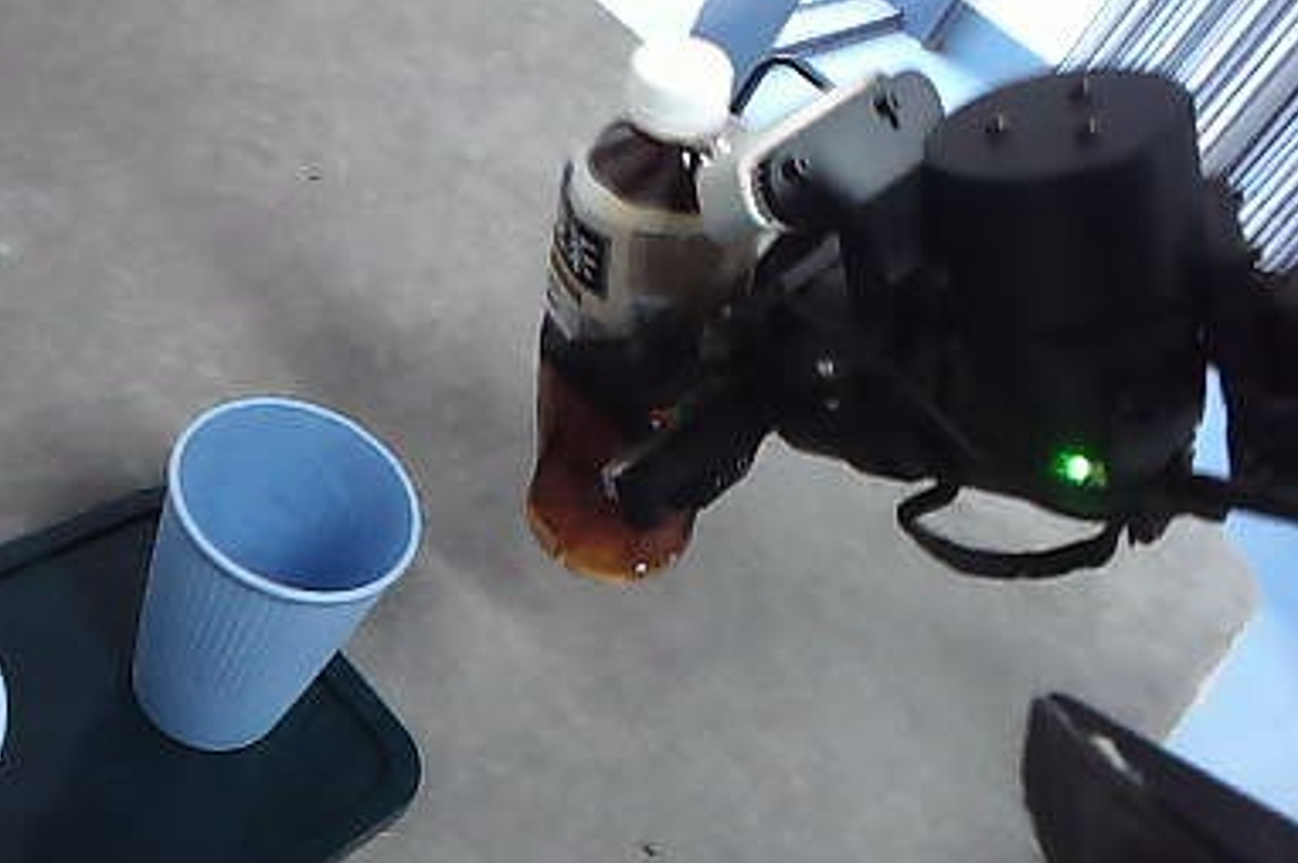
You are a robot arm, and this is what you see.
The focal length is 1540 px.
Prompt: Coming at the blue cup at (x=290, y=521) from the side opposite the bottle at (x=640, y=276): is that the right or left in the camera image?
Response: Left.

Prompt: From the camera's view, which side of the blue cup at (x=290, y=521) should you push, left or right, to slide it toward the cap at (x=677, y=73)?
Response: Left.

